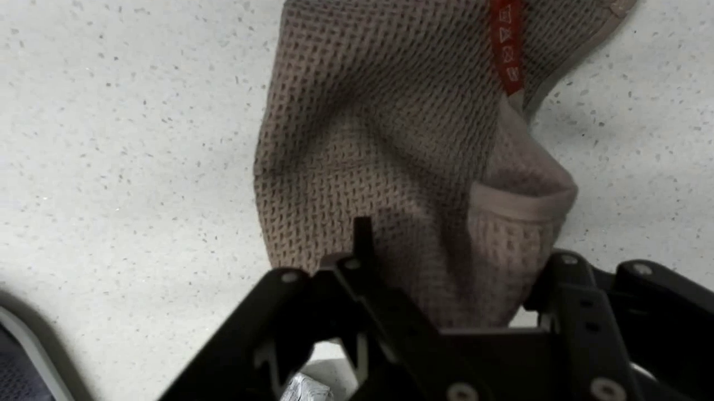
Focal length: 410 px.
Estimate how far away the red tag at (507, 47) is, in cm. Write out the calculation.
Actual span: about 1.4 cm
Edge pixels: (492, 47), (522, 47)
Span in the image = 522 - 492 = 30 px
Distance = focal length * actual span / span in the image = 410 * 1.4 / 30 = 19.1 cm
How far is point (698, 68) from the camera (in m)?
0.212
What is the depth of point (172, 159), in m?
0.247
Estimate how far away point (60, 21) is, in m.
0.213
